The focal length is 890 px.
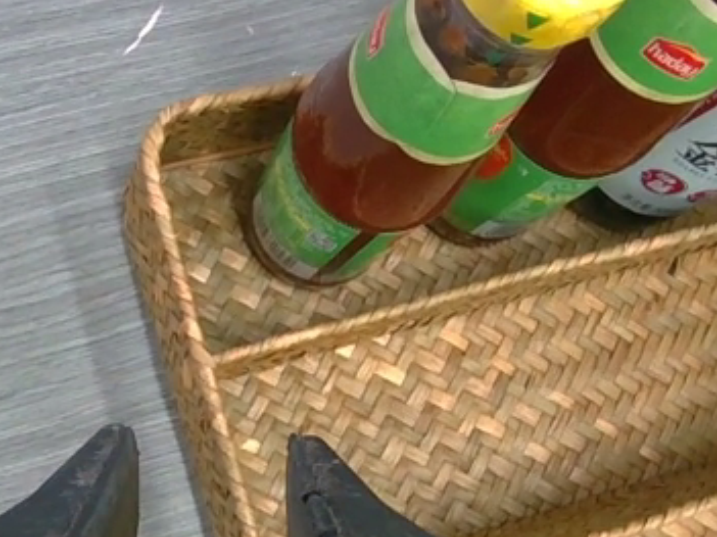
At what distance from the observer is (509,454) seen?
34.6 cm

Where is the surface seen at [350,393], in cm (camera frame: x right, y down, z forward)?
(-0.4, 4.7, 33.4)

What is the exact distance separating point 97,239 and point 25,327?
0.04 meters

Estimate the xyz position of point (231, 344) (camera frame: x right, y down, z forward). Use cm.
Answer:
(-4.8, 2.8, 32.5)

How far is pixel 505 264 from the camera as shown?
365mm

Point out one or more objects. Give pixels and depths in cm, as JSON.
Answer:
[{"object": "wicker tray", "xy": [583, 395], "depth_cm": 36.1}]

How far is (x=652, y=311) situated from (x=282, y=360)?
0.16m

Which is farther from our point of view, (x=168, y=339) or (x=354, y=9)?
(x=354, y=9)

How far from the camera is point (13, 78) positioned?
1.067ft

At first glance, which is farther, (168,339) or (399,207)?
(168,339)

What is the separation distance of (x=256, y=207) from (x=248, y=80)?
0.209ft

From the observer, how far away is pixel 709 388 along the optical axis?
1.237 feet

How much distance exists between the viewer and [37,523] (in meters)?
0.09

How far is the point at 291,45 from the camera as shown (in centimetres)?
36.0

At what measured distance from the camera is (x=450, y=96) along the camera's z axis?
19.6 centimetres

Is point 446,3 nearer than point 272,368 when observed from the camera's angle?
Yes

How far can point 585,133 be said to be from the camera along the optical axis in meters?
0.26

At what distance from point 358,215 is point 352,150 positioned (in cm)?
2.7
